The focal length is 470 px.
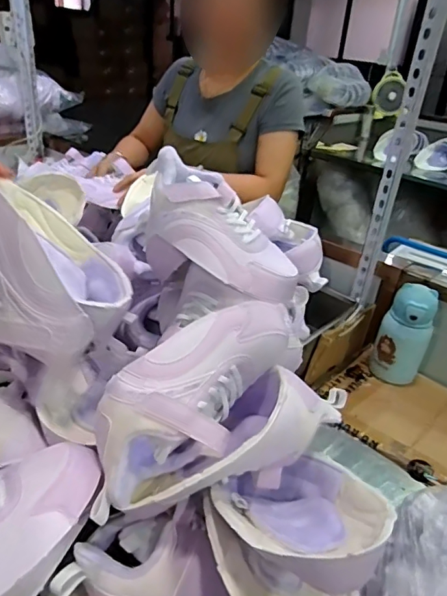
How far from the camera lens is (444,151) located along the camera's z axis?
97.38 inches

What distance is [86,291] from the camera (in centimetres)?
60.5

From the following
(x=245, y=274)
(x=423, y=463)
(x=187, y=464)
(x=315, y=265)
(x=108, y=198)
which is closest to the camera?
(x=187, y=464)

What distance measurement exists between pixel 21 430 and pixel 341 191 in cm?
252.3

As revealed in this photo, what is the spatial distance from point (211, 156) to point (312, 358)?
0.601 metres

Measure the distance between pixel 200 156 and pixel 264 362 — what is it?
0.772 meters

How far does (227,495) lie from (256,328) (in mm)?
166

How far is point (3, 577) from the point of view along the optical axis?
37.9 centimetres

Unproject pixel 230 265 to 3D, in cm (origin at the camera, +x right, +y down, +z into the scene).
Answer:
(0.9, -3.9, 57.0)

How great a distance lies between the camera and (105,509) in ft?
1.386

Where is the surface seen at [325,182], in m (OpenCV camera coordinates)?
(0.606, -0.687, 2.813)

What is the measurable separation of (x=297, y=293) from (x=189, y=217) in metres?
0.236

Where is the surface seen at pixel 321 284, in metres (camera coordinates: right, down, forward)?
(0.178, -0.025, 0.861)

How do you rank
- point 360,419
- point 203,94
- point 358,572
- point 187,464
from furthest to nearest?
point 203,94 → point 360,419 → point 187,464 → point 358,572

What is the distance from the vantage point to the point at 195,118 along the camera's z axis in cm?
114.9

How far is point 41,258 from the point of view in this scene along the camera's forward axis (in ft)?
1.545

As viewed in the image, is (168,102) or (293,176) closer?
(168,102)

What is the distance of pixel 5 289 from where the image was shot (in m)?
0.471

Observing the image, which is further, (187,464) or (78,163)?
(78,163)

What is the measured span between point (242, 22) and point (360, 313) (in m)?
0.710

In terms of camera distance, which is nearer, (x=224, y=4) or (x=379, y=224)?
(x=379, y=224)

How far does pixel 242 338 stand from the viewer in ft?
1.554

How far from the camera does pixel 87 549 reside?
418mm
